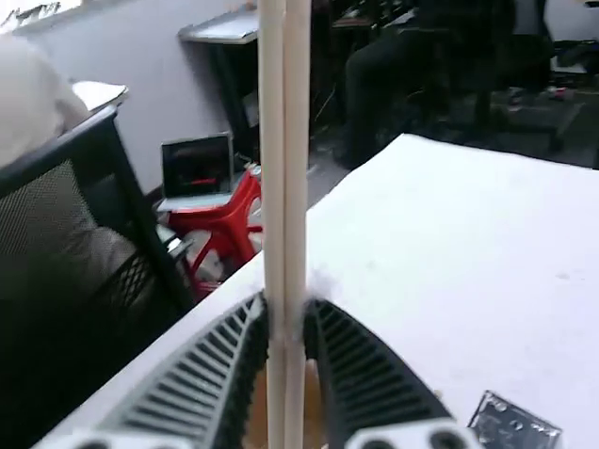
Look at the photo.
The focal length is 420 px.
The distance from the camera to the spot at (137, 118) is 2.06 m.
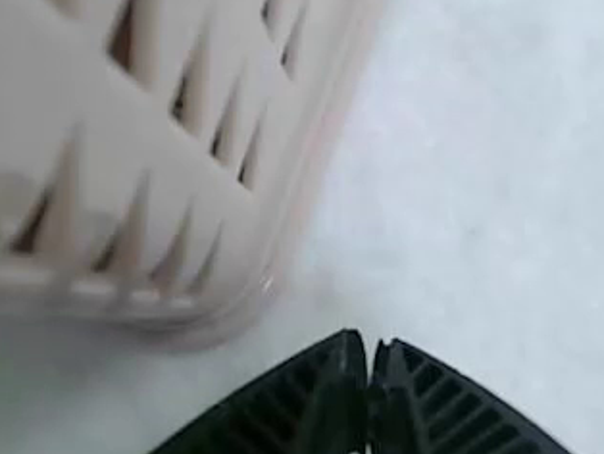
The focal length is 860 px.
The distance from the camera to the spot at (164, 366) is 0.14 m.
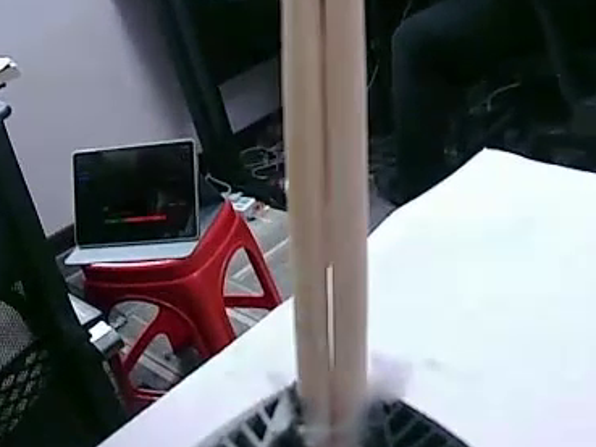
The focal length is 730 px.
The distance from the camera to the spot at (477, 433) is 0.46 m.
